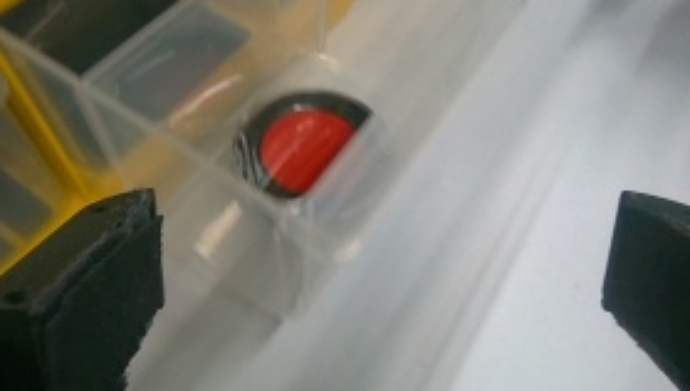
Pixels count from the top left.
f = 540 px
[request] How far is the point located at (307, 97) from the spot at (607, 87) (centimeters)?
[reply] 17.0 centimeters.
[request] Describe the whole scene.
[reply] A clear plastic container holding a round red object with a black rim is in the upper middle of the view, next to a yellow structure on the left. Two dark gripper fingers reach in from the lower left and the right. The surface on the right is pale and the picture is somewhat blurry.
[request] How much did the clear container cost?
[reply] The photo doesn't show what the clear container cost, so I can't tell.
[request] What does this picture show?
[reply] A round red and black object sits in a clear plastic container, with two dark gripper fingers at the edges of the view.
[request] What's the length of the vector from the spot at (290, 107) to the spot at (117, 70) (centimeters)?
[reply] 8.3 centimeters.
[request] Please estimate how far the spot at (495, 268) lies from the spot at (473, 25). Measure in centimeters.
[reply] 10.9 centimeters.
